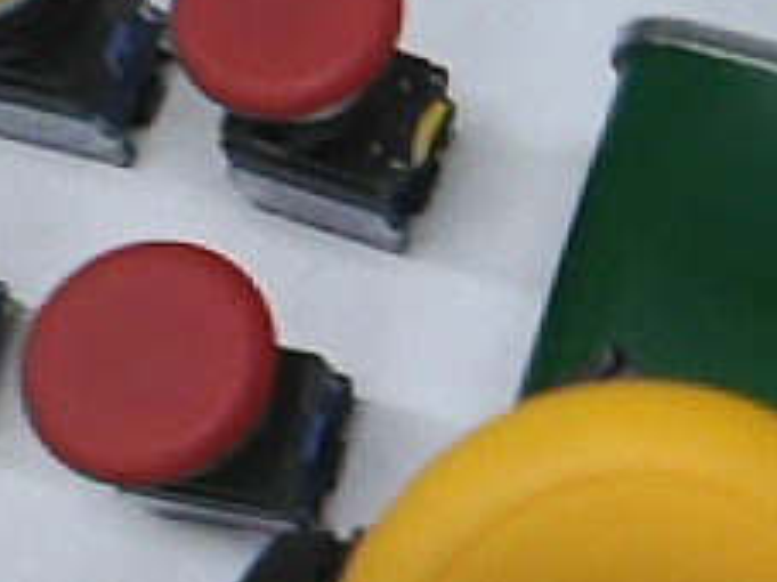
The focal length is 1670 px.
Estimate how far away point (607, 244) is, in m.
0.263
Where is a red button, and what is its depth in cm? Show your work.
Pixel: (285, 15)
Edges: (172, 13), (402, 13)
Span in pixels = 402 - 172 = 230 px
Physical span ≈ 3.7 cm
Distance = focal length × physical span / span in pixels = 1670 × 3.7 / 230 = 26.9 cm
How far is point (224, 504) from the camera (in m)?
0.286
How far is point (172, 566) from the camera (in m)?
0.315
